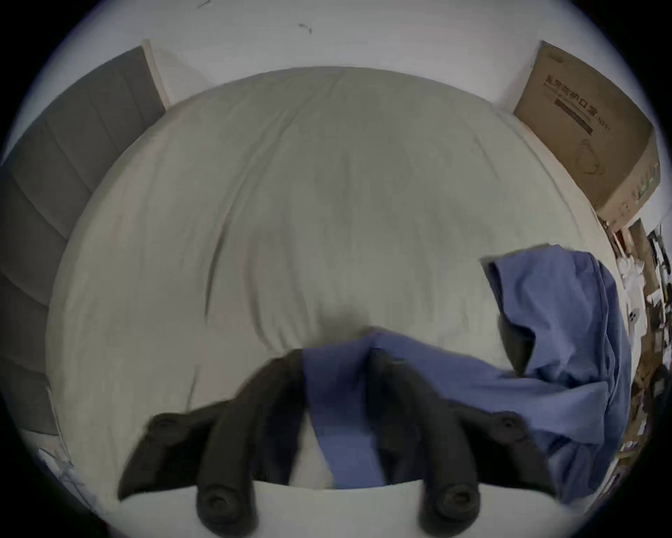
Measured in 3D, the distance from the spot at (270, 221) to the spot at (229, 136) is 18.5 centimetres.
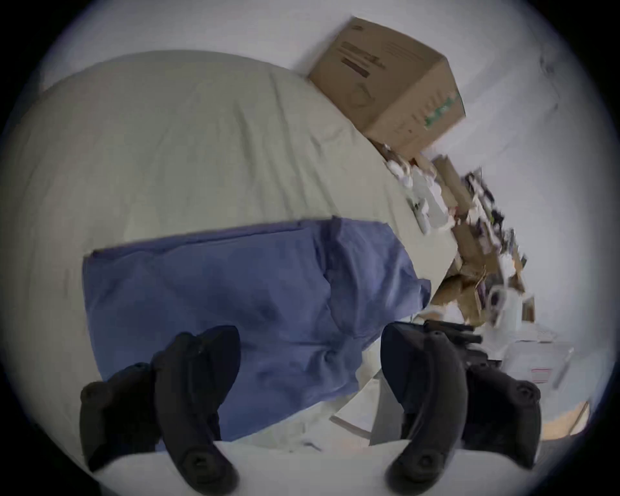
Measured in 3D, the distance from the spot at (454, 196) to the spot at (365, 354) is 167.1 centimetres.
